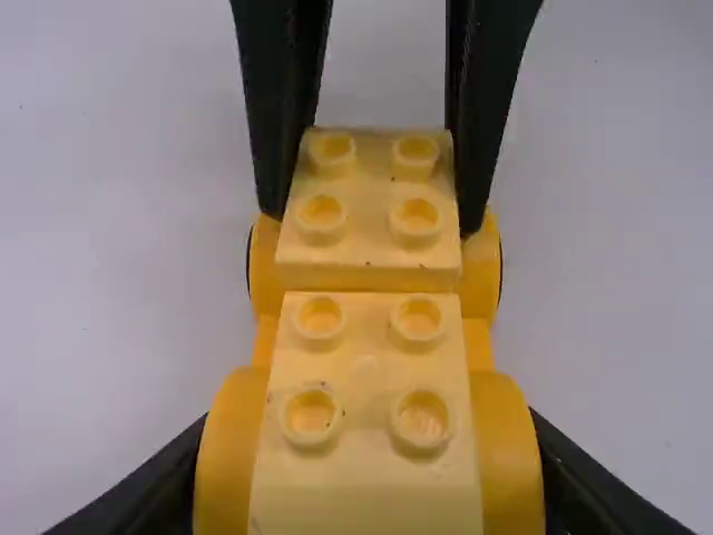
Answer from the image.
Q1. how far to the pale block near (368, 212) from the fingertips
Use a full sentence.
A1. The straight-line distance between the gripper tips and the pale block near (368, 212) is 0.048 m.

